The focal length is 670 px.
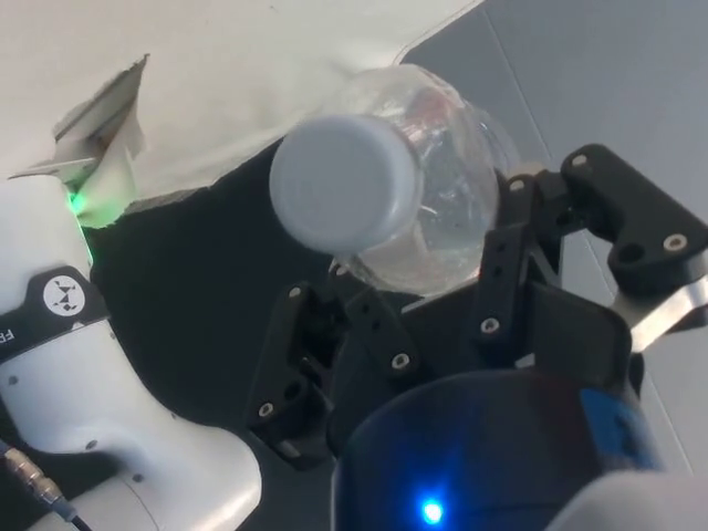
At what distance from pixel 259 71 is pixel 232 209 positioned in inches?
20.81

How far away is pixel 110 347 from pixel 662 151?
105.1 cm

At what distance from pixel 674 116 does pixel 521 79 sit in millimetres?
297

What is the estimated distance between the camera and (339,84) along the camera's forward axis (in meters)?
0.851

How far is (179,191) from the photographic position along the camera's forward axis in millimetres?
1077

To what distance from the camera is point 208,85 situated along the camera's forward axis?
2.090 feet

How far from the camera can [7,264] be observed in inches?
22.76

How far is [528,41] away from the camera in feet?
4.384

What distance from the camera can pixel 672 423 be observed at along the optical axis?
4.480 feet

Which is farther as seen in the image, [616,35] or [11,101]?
[616,35]

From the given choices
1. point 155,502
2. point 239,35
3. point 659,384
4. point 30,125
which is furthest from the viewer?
point 659,384

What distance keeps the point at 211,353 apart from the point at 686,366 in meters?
0.915

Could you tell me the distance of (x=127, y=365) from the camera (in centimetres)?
65.1

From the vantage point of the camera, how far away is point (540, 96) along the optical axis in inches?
53.14

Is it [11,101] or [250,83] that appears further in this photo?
[250,83]

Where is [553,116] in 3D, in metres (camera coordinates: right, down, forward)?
(0.392, -0.320, 1.345)

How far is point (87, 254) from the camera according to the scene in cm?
67.2

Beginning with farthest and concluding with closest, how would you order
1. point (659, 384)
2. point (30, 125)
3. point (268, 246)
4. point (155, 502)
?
point (659, 384), point (268, 246), point (155, 502), point (30, 125)

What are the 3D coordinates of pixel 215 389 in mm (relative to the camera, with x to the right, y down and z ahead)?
(-257, 205, 1226)

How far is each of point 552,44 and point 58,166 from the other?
1015mm

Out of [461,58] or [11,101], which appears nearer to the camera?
[11,101]

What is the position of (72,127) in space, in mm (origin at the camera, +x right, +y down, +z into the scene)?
(-250, -132, 597)

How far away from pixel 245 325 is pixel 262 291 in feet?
0.238
